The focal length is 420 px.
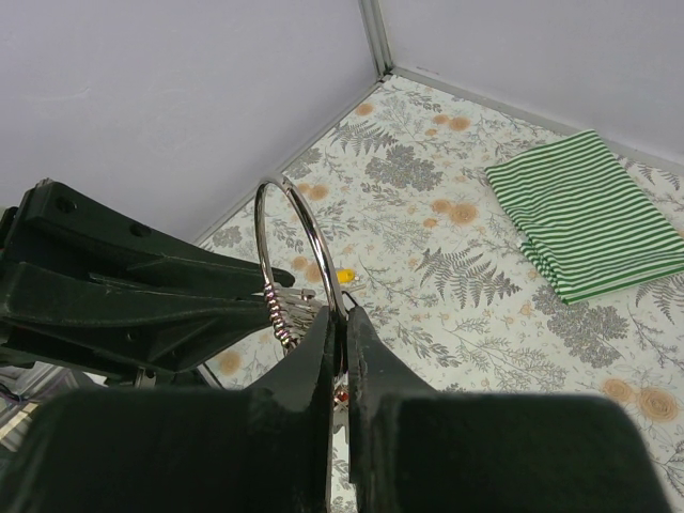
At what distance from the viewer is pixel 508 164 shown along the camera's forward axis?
2.297ft

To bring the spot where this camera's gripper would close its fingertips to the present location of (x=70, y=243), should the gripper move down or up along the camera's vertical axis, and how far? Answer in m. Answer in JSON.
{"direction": "up", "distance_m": 0.027}

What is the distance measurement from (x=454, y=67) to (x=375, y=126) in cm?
19.7

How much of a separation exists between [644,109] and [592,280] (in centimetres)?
29.1

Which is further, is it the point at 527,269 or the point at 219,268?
the point at 527,269

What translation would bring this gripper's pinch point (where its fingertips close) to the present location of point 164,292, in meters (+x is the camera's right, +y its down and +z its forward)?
(-0.086, -0.004, 0.050)

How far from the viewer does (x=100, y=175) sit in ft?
2.307

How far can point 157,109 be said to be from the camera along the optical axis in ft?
2.329

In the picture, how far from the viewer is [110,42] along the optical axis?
615 millimetres

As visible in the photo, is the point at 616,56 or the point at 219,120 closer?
the point at 616,56

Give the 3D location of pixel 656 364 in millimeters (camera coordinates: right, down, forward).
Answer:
(378, 126, 502)

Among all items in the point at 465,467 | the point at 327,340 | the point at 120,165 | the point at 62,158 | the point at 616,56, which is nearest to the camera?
the point at 465,467

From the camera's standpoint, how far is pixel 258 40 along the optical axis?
30.12 inches

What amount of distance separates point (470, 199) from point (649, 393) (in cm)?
37.2

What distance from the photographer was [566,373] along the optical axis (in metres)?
0.525

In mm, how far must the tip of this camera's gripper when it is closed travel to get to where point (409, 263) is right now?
536

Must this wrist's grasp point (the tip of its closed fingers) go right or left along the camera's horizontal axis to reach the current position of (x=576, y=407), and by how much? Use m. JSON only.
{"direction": "right", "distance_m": 0.019}

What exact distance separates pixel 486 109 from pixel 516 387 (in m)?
0.538

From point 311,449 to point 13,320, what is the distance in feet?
0.555

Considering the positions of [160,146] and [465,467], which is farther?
[160,146]

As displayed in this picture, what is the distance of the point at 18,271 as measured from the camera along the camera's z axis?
0.539ft

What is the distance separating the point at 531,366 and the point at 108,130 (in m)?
0.731

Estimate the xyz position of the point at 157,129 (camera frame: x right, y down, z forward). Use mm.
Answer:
(-329, -230, 727)

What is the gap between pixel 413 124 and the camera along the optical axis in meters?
0.844

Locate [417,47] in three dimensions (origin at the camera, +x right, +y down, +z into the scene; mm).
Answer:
(152, -455, 884)

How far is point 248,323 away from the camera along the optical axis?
218mm

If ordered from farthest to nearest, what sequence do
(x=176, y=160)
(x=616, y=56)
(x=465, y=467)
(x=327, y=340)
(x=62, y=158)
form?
1. (x=176, y=160)
2. (x=62, y=158)
3. (x=616, y=56)
4. (x=327, y=340)
5. (x=465, y=467)
